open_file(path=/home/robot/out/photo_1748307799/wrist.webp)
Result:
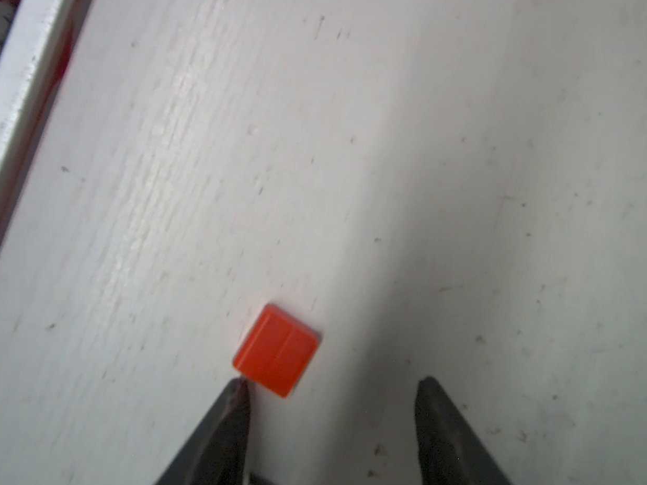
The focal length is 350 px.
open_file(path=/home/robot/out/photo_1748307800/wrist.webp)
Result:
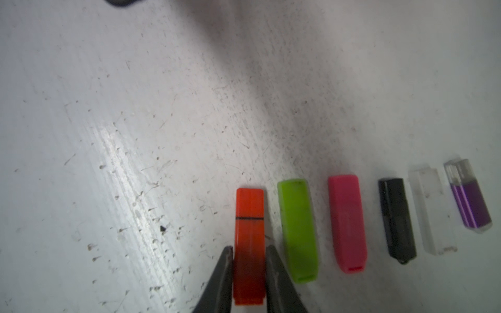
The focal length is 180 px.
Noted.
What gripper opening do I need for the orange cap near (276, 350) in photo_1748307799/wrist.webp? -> 18 mm
